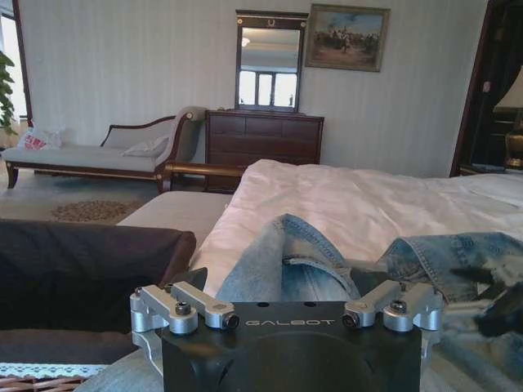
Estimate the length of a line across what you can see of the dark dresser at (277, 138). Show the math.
Actual size ≈ 113.9 cm
Edges: (206, 138), (321, 138)
Apparent size = 321 - 206 = 115 px
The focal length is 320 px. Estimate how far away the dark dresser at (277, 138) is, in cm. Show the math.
Distance from the camera = focal length · actual size / apparent size = 320 · 113.9 / 115 = 316.9 cm
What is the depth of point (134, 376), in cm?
27.3
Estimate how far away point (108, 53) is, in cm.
348.8
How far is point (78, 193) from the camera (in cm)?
312.6
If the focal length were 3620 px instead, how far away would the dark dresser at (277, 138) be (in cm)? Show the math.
Distance from the camera = focal length · actual size / apparent size = 3620 · 113.9 / 115 = 3585.4 cm
